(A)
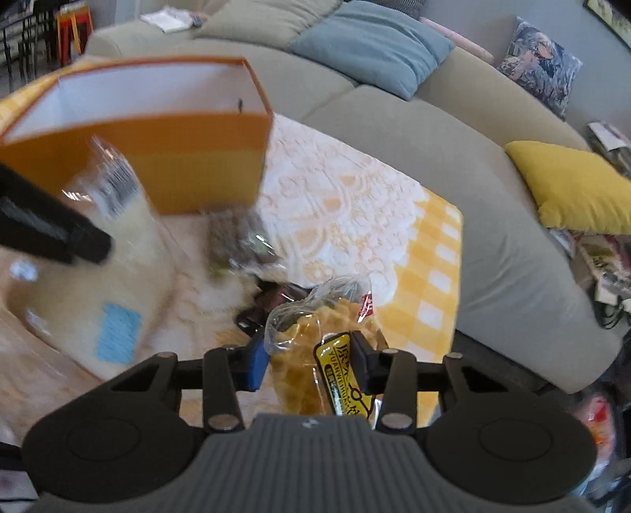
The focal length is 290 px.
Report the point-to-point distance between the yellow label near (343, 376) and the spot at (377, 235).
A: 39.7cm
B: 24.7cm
B
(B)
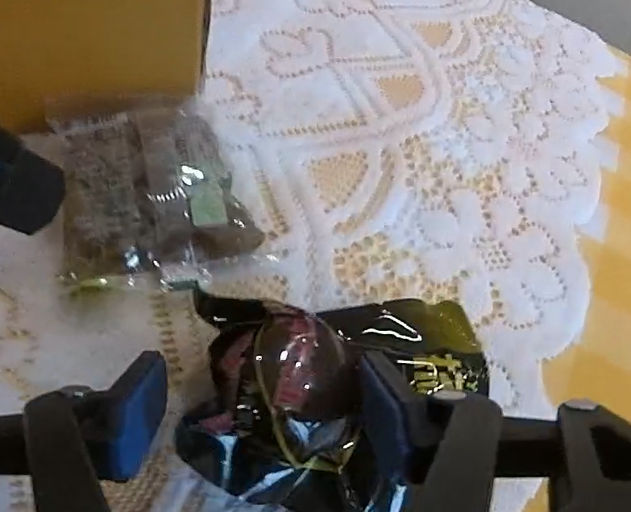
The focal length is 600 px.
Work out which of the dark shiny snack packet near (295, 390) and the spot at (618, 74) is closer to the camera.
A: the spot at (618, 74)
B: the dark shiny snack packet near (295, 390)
B
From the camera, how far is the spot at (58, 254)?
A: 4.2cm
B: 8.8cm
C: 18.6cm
C
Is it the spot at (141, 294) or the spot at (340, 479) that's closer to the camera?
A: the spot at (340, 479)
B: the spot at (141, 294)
A
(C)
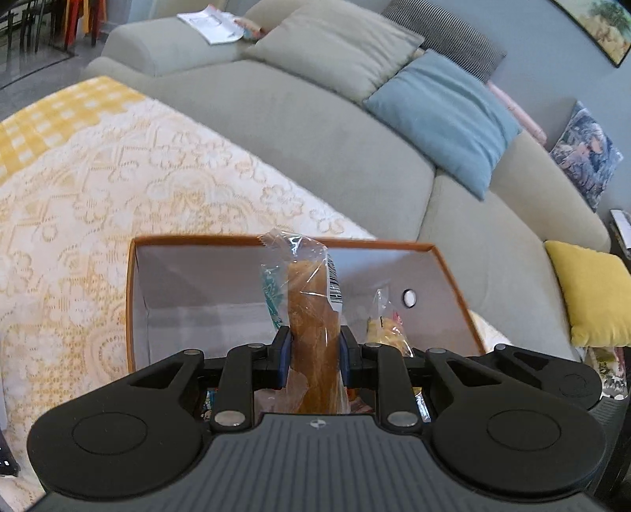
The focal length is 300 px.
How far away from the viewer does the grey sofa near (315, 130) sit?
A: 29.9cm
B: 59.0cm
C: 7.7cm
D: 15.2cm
B
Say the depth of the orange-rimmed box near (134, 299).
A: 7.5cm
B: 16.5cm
B
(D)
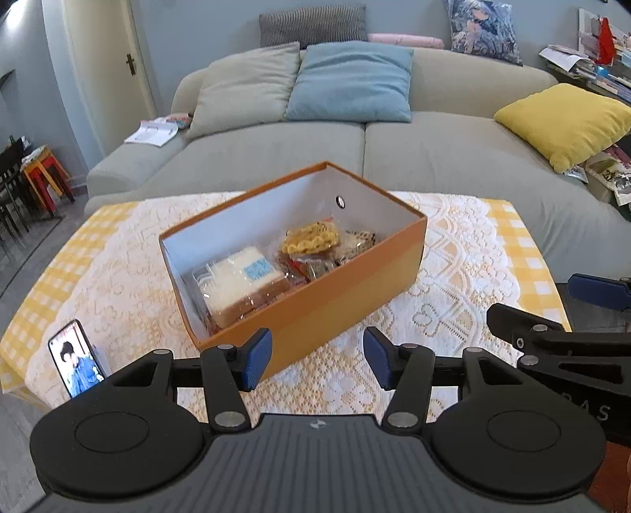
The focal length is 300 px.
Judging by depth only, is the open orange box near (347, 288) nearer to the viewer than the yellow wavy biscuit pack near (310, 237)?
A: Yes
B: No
A
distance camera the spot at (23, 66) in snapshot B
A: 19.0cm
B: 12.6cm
A
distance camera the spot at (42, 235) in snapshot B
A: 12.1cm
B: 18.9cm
B
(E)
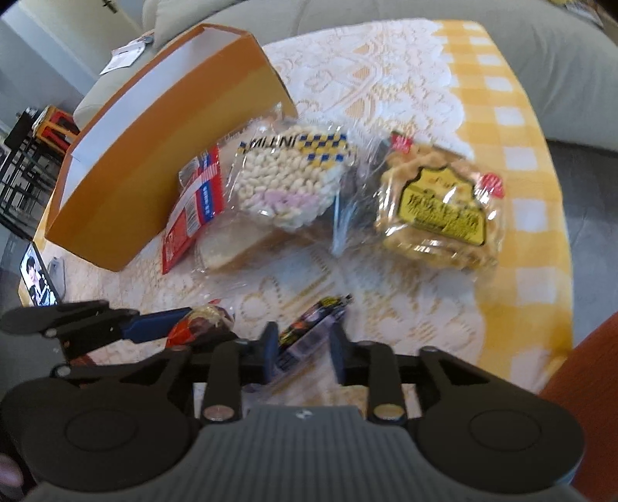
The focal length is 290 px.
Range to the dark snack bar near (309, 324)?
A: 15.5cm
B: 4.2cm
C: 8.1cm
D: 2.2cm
A
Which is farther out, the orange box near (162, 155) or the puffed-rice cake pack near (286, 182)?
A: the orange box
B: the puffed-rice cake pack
A
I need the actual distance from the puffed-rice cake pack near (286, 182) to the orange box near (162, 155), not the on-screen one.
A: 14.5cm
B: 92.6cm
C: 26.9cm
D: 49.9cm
A
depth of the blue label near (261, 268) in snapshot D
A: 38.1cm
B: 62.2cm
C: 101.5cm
A
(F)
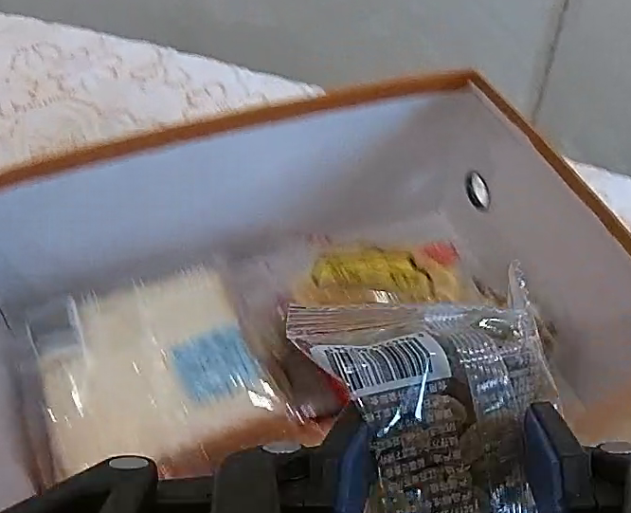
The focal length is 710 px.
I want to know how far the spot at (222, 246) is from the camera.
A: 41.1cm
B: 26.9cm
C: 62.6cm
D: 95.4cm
A
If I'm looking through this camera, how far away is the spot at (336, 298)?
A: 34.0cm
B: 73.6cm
A
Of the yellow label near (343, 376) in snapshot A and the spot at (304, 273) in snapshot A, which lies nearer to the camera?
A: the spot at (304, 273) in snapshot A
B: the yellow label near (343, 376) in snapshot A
B
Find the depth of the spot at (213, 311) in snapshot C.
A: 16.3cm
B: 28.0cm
B
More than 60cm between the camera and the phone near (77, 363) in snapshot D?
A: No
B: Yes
A
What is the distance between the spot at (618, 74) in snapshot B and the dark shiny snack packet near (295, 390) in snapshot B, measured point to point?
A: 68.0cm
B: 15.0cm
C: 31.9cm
C
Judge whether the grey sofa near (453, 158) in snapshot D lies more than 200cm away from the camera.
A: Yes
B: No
B
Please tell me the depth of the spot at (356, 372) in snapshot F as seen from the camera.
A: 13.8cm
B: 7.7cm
A
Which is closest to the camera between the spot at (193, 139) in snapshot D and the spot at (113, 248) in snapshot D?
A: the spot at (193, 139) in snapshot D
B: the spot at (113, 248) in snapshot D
B
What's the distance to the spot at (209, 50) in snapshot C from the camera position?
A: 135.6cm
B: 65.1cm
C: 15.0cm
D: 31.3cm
B
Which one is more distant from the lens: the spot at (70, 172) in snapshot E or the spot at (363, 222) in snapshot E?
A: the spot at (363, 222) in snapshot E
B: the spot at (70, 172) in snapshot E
B
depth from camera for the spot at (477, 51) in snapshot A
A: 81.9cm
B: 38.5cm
A
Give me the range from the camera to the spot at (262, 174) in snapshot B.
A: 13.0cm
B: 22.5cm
B
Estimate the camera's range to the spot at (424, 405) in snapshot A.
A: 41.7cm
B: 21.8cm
B
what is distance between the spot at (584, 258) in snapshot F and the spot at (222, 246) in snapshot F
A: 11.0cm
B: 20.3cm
B
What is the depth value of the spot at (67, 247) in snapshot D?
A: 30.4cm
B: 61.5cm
B
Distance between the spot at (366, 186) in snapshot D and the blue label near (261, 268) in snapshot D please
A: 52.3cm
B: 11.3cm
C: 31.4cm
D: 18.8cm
D
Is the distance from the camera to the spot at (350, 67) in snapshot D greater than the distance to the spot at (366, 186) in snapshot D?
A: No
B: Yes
B
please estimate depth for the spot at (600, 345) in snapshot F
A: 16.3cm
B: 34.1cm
B
